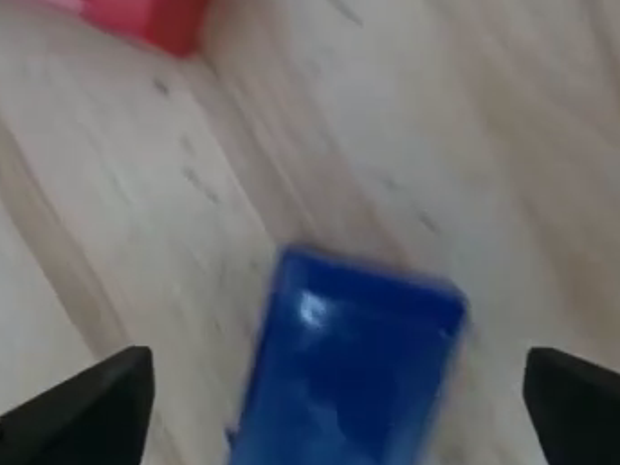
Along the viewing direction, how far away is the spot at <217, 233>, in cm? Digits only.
12.4
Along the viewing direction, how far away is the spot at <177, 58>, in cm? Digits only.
11.8
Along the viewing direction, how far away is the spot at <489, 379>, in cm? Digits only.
12.4
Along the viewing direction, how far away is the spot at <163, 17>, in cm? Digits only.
10.1
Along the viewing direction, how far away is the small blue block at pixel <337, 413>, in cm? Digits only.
11.0
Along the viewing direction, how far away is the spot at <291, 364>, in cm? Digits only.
11.0
